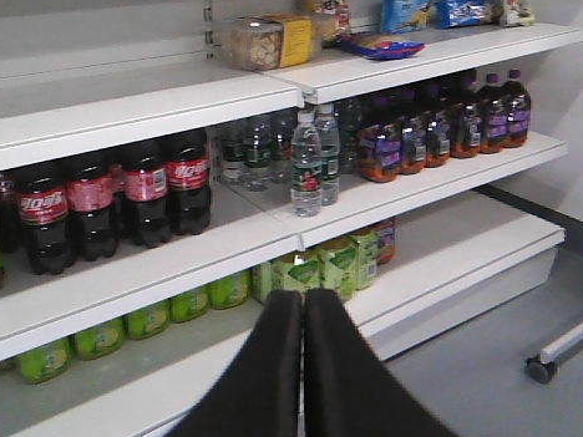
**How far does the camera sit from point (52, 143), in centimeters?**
87 cm

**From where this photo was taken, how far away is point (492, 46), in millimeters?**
1356 mm

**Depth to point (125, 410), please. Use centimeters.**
115 cm

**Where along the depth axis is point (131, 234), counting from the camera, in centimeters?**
118 cm

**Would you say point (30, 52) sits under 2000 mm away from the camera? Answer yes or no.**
Yes

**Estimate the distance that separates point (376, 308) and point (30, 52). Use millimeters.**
891 mm

